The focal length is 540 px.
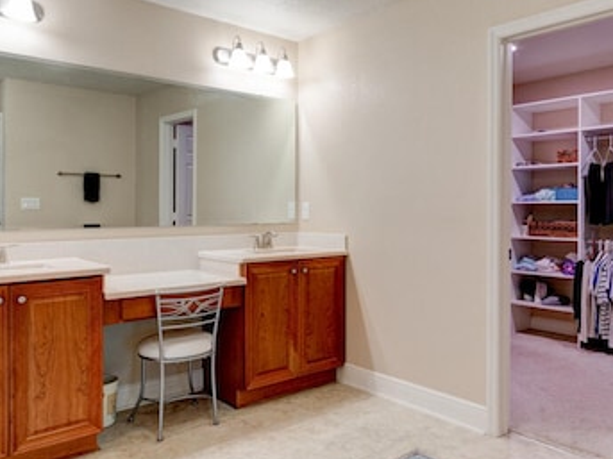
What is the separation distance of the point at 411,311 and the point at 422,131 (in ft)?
3.55

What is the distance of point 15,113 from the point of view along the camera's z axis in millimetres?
3023

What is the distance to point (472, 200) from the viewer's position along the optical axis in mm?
2852

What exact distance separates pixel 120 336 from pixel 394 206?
1790 millimetres

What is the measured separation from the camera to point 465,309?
2927mm

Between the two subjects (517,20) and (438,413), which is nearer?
(517,20)

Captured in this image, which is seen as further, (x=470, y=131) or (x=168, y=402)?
(x=168, y=402)

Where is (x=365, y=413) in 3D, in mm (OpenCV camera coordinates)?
(355, 1061, 3156)

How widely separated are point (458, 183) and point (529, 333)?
293cm

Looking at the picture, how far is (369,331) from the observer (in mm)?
3537

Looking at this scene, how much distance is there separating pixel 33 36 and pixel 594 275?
4297mm

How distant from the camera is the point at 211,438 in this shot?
2.90m

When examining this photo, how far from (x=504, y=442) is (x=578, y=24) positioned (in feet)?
6.82

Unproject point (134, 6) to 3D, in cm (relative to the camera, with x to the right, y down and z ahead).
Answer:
(-100, -133, 331)

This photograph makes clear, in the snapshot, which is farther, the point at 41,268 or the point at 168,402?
the point at 168,402

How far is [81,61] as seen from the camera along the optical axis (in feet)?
10.3

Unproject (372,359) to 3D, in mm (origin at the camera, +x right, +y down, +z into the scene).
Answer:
(442, 840, 3509)

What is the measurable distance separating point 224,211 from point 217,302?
2.85 ft

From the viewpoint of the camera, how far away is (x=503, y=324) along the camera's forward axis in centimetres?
278

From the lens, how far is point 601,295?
4.24m

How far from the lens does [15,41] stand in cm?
297
